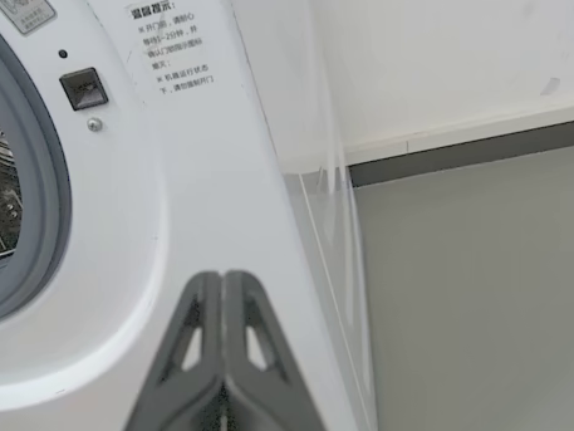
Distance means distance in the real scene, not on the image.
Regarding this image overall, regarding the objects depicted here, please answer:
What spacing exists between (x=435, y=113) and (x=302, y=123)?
0.540m

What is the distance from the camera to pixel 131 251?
0.418m

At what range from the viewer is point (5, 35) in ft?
1.090

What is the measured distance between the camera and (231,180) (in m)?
0.359

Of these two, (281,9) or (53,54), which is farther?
(281,9)

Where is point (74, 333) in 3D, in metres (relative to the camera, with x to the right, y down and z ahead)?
(-0.168, 0.092, 0.471)

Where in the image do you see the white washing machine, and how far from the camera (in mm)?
(194,187), 363 mm

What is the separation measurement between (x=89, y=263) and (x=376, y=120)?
2.143ft

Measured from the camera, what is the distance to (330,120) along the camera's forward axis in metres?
0.816

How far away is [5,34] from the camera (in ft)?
1.090

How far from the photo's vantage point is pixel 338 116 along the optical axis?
0.994 meters

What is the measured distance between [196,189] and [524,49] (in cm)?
70.5

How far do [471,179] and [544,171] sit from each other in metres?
0.101

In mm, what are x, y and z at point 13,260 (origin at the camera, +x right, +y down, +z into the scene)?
(-194, 31, 420)

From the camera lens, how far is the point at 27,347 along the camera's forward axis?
0.484 metres

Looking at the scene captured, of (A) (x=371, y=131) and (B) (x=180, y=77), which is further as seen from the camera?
(A) (x=371, y=131)

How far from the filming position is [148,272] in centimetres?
42.0

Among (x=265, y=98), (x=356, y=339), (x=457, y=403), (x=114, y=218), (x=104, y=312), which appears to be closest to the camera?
(x=265, y=98)
